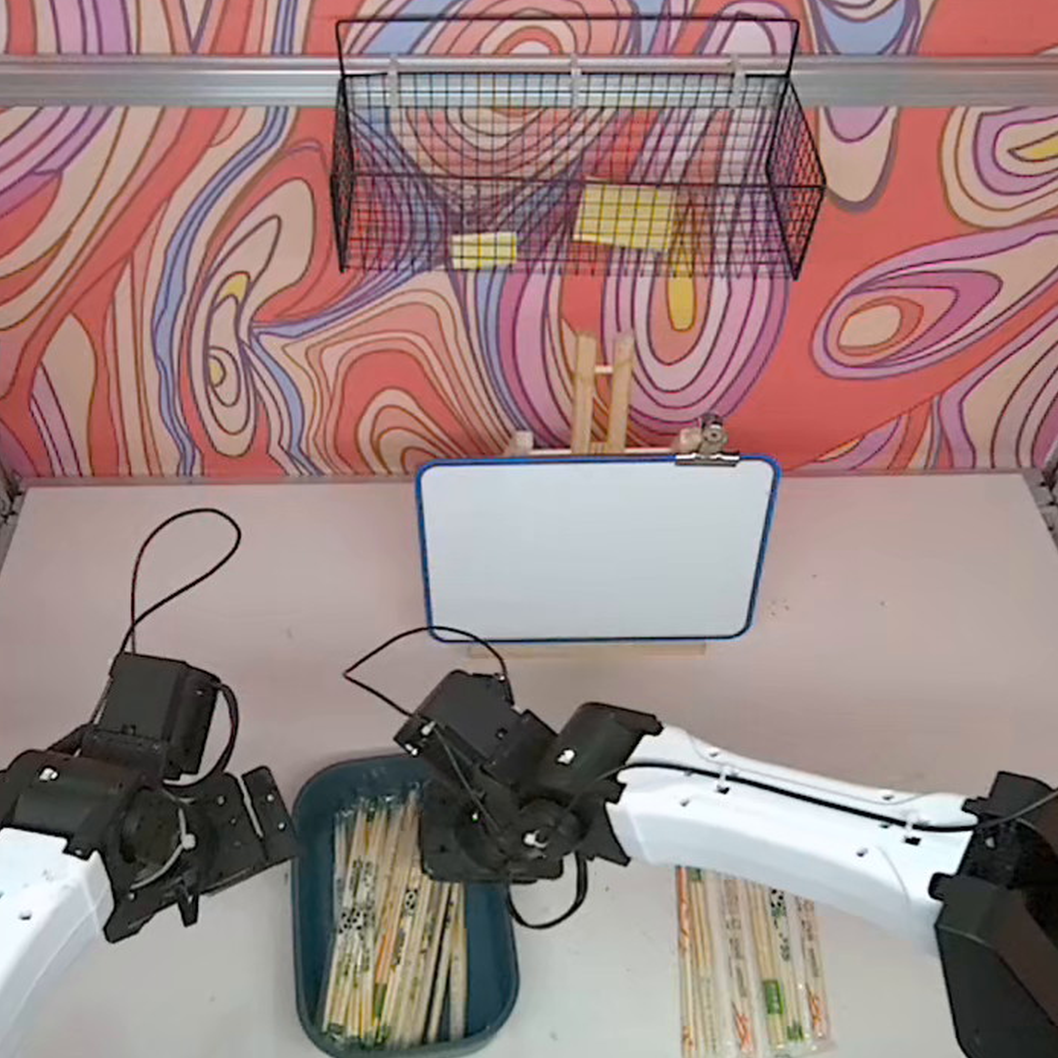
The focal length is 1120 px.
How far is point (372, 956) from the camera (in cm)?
87.5
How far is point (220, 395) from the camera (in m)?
1.180
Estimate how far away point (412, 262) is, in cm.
107.6
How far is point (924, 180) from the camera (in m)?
1.007
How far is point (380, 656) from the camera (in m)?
0.794
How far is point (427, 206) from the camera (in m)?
1.026
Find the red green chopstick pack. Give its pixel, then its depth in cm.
(700, 906), 91.6 cm
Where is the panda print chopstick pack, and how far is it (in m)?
(791, 955), 0.893 m
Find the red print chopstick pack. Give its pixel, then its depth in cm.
(819, 1016), 86.1 cm
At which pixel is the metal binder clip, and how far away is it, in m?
(706, 444), 0.886 m
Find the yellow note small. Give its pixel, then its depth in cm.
(497, 250), 84.3 cm
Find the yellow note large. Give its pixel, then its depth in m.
(609, 214), 0.911 m
